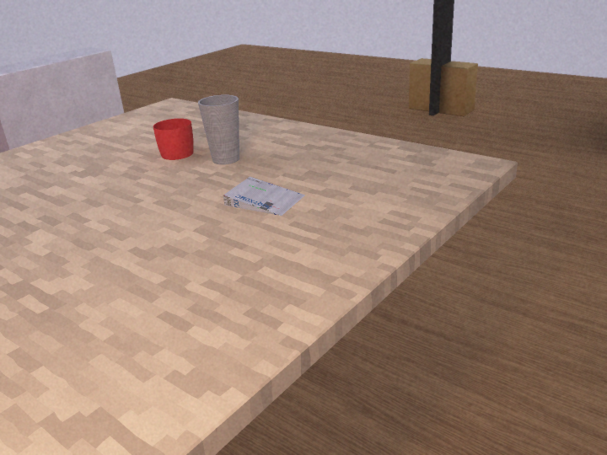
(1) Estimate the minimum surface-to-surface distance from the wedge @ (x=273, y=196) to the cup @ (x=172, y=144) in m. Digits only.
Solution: 0.192
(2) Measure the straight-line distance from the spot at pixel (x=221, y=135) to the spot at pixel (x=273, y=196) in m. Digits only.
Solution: 0.185
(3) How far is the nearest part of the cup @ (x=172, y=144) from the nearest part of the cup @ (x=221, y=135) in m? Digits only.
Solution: 0.041
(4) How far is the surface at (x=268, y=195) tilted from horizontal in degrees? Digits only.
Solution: 10
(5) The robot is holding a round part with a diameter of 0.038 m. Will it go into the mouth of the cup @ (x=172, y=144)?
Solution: yes
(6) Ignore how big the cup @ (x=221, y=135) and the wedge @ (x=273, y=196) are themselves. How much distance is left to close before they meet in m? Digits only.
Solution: 0.109
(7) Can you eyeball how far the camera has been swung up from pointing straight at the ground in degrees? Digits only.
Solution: 62
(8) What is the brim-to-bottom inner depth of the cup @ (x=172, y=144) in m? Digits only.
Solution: 0.050
